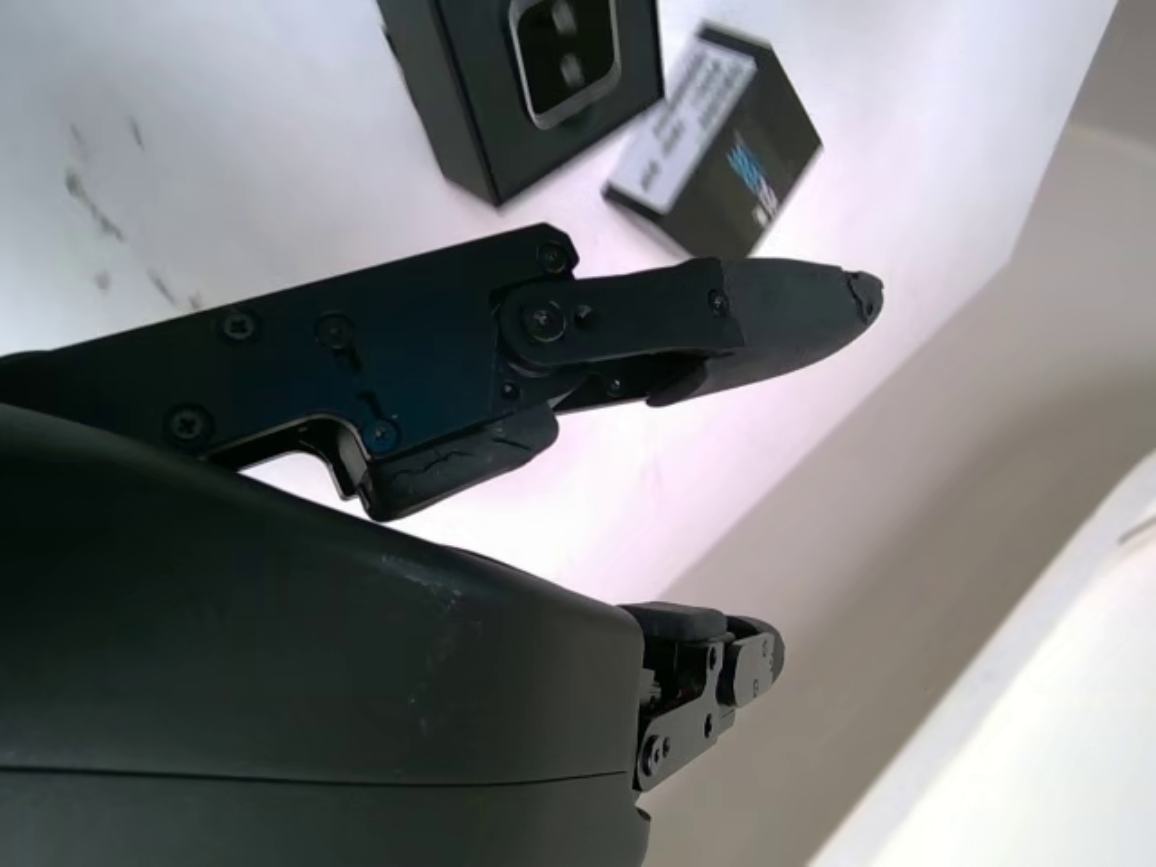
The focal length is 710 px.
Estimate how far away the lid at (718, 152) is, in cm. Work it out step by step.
Real span ≈ 9.0 cm
Edges: (667, 235), (777, 59)
Apparent span = √((777 - 667)² + (235 - 59)²) = 208 px
Depth = focal length · real span / apparent span = 710 · 9.0 / 208 = 30.7 cm
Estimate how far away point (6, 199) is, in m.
0.193
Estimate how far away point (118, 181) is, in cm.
20.7
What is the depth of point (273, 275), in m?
0.248
